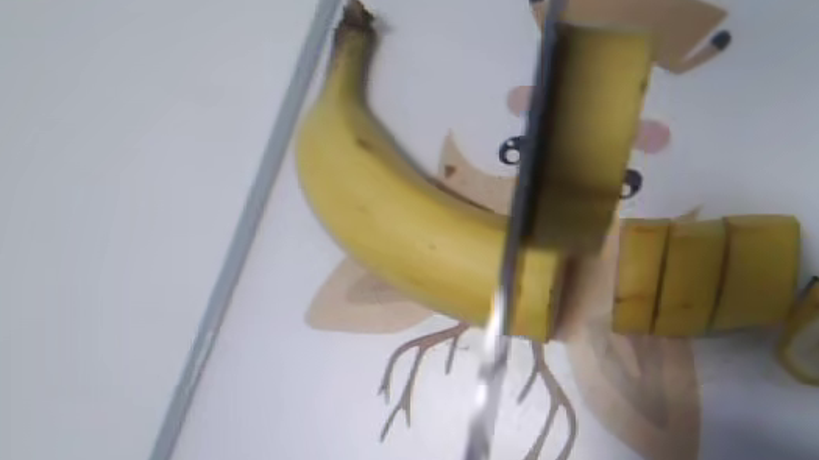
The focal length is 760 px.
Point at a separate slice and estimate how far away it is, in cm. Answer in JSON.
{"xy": [696, 244], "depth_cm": 20.3}
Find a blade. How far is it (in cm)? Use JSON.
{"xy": [492, 368], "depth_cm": 25.1}
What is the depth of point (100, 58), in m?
0.306
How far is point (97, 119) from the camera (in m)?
0.305
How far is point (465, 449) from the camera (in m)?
0.252
